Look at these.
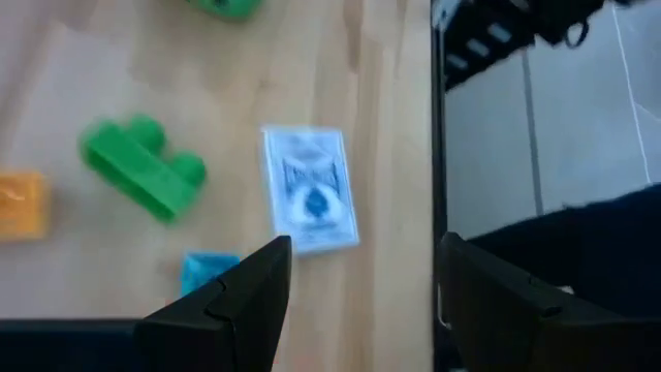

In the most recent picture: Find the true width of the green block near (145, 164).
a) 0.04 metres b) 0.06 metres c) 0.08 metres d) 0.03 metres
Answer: a
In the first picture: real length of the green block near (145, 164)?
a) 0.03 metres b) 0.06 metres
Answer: b
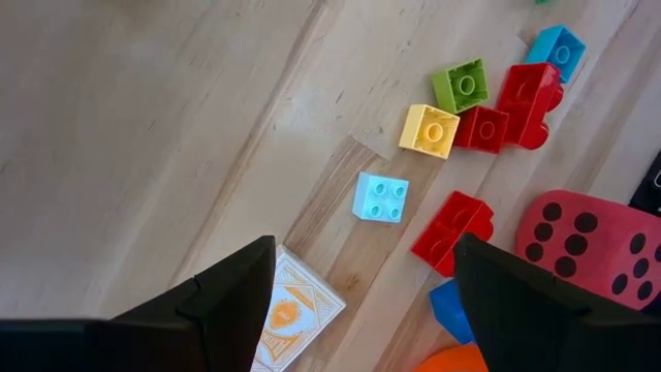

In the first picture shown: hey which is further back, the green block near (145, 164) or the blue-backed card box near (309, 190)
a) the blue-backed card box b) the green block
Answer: a
